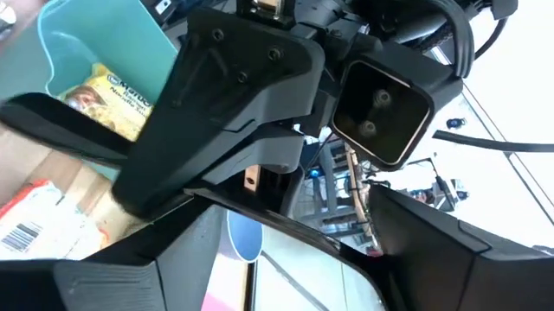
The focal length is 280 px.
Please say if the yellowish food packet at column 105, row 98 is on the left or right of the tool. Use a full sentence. With the gripper as reference, the yellowish food packet at column 105, row 98 sits to the left.
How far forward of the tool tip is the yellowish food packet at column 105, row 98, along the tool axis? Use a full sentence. In the pointing direction, the distance still to close between the jaws and the yellowish food packet at column 105, row 98 is 28.5 centimetres.
